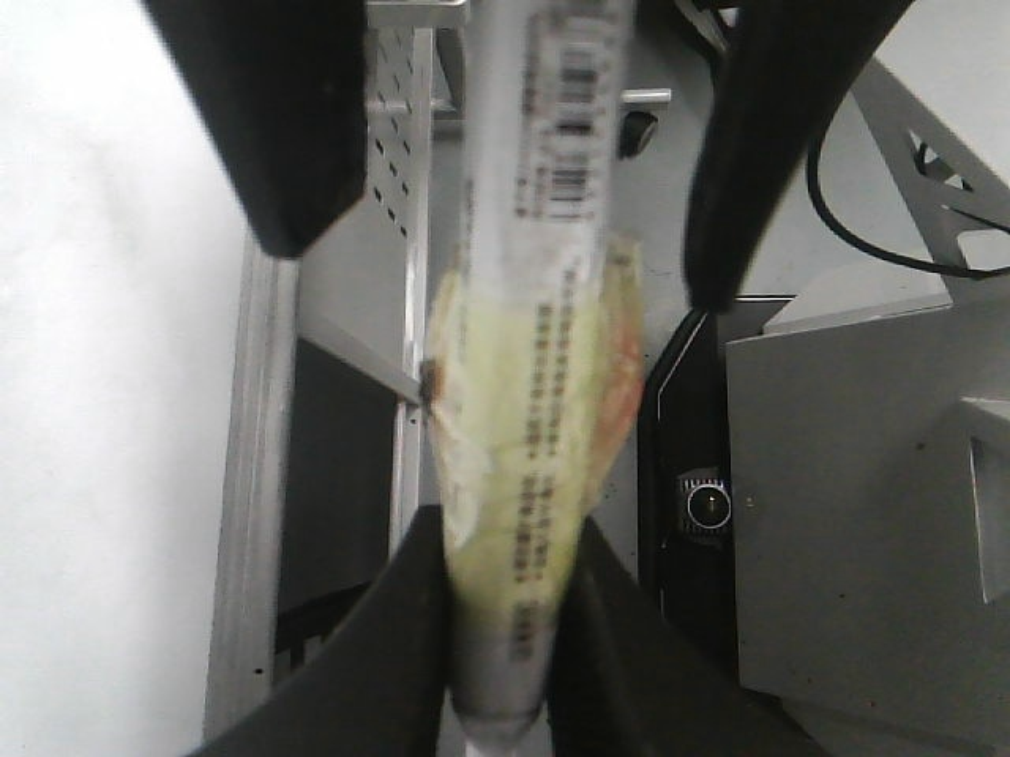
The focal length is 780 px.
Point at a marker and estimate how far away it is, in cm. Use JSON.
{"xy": [537, 396], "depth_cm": 8.4}
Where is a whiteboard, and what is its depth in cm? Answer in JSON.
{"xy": [97, 396], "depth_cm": 23.0}
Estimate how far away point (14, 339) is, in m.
0.217
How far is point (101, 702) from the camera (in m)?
0.220
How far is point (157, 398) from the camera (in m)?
0.242
